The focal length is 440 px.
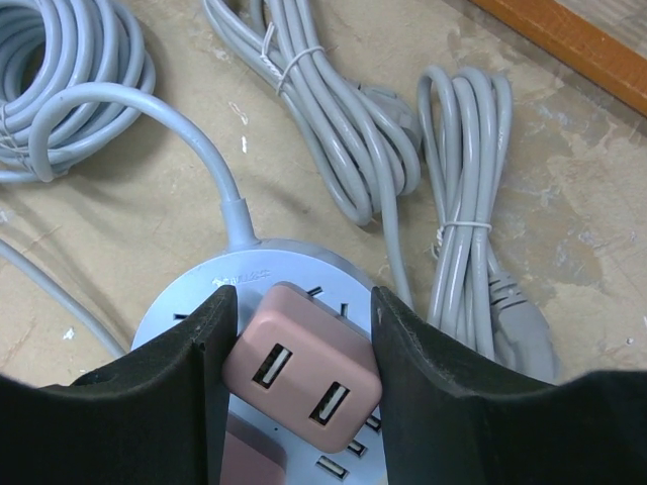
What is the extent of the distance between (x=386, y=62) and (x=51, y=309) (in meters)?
0.242

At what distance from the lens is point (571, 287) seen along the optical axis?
0.763 feet

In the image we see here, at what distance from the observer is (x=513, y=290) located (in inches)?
7.95

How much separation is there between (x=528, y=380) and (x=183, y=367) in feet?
0.201

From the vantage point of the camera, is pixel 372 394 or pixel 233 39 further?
pixel 233 39

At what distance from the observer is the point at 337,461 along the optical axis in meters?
0.160

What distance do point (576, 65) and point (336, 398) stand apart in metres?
0.210

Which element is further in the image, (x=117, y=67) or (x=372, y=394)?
(x=117, y=67)

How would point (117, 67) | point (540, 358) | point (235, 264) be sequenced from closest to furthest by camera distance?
point (235, 264)
point (540, 358)
point (117, 67)

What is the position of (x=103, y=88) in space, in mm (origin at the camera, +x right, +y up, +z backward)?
(-87, 61, -171)

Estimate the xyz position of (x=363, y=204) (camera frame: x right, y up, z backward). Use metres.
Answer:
(0.019, 0.018, -0.210)

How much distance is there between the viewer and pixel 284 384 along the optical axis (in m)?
0.112

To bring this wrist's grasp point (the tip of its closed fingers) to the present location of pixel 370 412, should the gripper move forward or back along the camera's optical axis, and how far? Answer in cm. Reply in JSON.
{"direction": "back", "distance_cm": 3.6}

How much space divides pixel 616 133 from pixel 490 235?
8.6cm

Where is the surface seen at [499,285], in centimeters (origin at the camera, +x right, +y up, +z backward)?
(8.1, -2.0, -20.3)

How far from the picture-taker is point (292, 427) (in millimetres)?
113

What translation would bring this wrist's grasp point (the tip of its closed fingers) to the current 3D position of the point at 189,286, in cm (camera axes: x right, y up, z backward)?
(-4.2, 0.2, -0.8)

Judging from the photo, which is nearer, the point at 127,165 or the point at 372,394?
the point at 372,394

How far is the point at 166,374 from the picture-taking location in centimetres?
7.4

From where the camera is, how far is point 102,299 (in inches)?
9.86

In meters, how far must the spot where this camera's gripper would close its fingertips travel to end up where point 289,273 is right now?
0.010

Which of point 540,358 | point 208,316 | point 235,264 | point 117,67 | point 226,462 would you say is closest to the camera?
point 208,316

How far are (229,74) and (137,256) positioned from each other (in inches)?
4.68

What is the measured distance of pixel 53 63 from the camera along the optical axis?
0.215m

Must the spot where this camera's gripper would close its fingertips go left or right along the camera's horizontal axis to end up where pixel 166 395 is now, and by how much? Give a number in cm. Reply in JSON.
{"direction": "left", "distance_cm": 1.9}

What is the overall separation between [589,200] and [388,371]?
186 mm

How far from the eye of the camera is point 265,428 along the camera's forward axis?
158 mm
